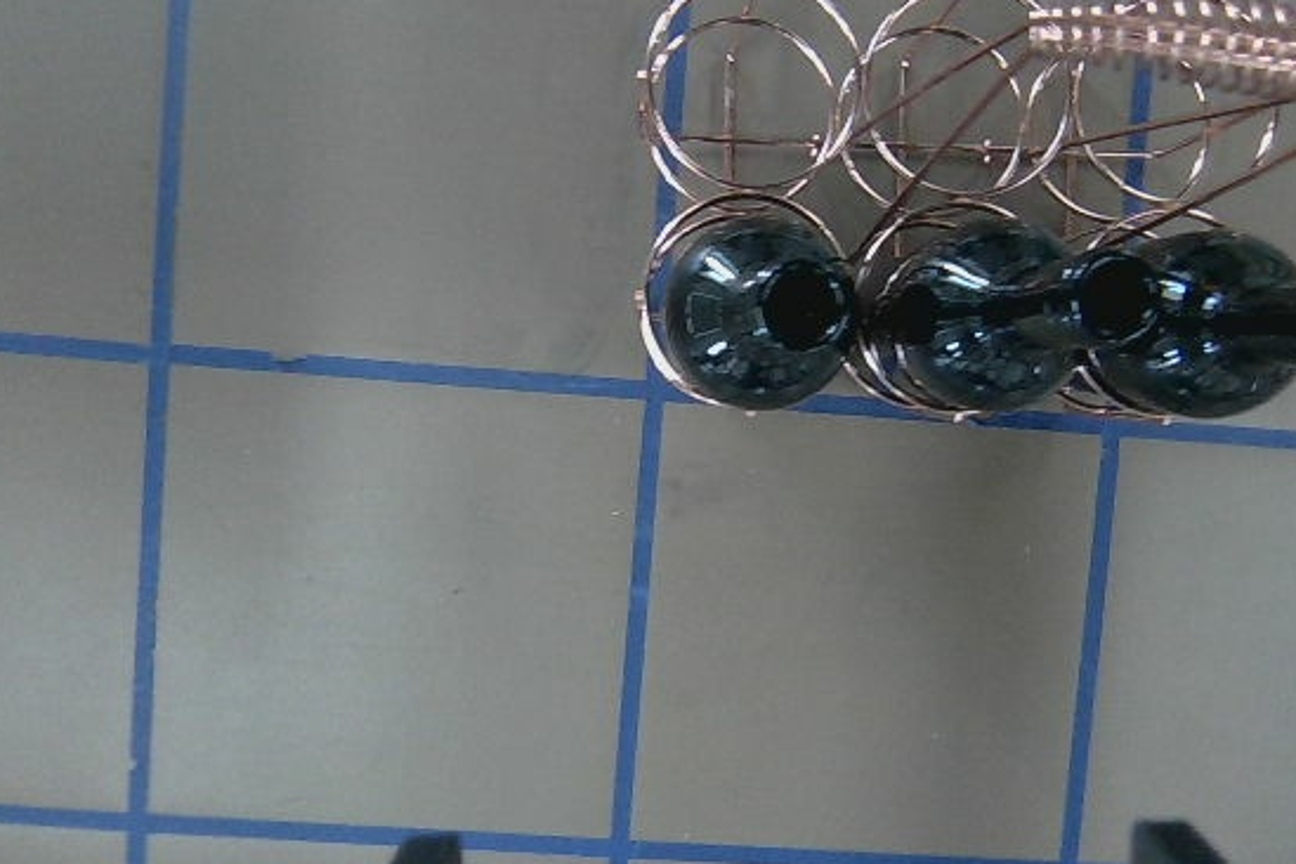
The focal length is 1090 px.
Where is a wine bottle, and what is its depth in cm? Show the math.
Position in the image: (1240, 324)
Edges: (1237, 412), (1284, 254)
Size in pixels = sqrt((1284 - 1237)**2 + (412 - 254)**2) = 165 px
Actual size ~ 5.9 cm
Depth = focal length * actual size / size in pixels = 1090 * 5.9 / 165 = 39.0 cm
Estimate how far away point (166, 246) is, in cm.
53.4
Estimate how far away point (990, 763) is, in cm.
57.6
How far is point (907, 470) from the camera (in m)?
0.563
